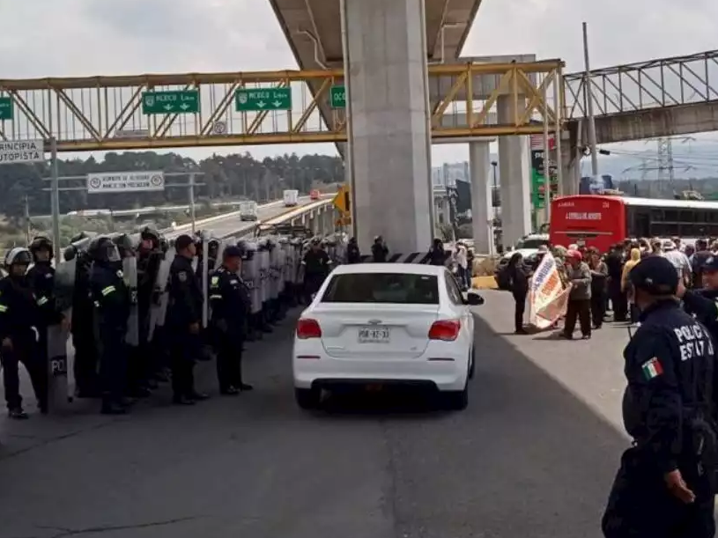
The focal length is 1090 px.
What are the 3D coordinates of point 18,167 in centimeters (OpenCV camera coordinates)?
(-1110, -331, 3480)

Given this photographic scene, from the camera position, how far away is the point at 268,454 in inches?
355

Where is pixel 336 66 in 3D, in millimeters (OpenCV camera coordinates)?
(-885, -7809, 41848)

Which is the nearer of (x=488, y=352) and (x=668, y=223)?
(x=488, y=352)

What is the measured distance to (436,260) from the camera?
26.0 m

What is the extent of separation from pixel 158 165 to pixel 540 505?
35.2 metres

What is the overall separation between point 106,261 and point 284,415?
2.40 metres

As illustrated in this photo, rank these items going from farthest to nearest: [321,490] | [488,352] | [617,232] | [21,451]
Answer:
[617,232] → [488,352] → [21,451] → [321,490]

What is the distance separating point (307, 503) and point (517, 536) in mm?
1525

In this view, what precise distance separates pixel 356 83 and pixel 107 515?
66.3ft

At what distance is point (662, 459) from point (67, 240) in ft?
73.8

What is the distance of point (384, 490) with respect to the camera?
302 inches

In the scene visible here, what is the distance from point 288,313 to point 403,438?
16455 millimetres

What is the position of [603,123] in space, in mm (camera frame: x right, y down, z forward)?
(11815, -7042, 53549)

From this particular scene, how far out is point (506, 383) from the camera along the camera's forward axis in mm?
13434

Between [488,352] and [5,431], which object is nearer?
[5,431]

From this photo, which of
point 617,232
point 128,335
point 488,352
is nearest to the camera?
point 128,335

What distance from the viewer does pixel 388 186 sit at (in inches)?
1046

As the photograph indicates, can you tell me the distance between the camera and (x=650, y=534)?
4.40 metres

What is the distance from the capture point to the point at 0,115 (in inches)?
1437

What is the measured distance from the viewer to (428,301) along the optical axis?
1123 cm

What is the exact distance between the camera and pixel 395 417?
10.9 meters

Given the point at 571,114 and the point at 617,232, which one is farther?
the point at 571,114
